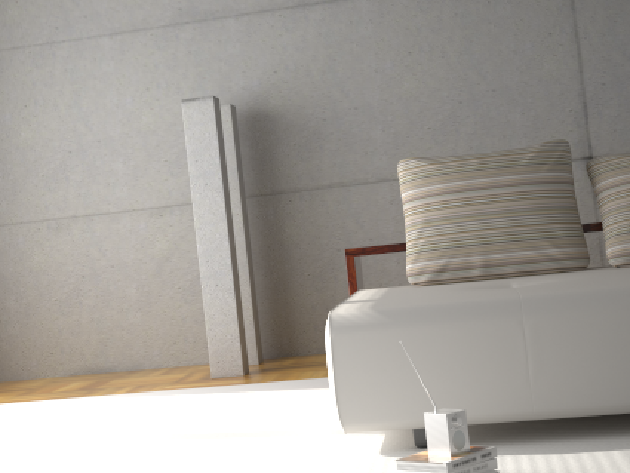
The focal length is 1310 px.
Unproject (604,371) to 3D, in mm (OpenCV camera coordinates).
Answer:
(976, 460, 4642)

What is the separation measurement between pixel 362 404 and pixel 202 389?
2758 millimetres

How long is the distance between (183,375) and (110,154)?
5.55 feet

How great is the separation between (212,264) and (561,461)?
3836mm

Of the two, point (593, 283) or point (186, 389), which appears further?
point (186, 389)

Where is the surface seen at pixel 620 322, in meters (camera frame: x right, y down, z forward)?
(1.03, 0.29, 4.63)

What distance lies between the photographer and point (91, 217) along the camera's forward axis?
891cm

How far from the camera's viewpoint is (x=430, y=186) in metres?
6.16

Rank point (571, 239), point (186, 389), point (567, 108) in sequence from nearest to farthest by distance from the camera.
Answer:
1. point (571, 239)
2. point (186, 389)
3. point (567, 108)

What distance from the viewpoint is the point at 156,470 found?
4818mm

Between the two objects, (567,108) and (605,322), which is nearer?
(605,322)

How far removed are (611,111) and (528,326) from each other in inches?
165

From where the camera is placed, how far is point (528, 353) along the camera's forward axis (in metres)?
4.66

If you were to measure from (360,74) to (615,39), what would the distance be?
5.24ft

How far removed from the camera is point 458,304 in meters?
4.73

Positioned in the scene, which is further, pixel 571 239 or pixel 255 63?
pixel 255 63

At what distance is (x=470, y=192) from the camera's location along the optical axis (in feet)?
19.9

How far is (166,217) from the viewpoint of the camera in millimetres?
8864

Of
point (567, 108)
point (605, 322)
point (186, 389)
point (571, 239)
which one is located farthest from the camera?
point (567, 108)

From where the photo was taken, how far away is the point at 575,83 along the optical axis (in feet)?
28.1

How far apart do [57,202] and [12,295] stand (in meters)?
0.73

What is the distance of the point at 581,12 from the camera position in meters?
8.55

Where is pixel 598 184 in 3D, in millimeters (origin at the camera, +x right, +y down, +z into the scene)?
(1269, -236, 6143)
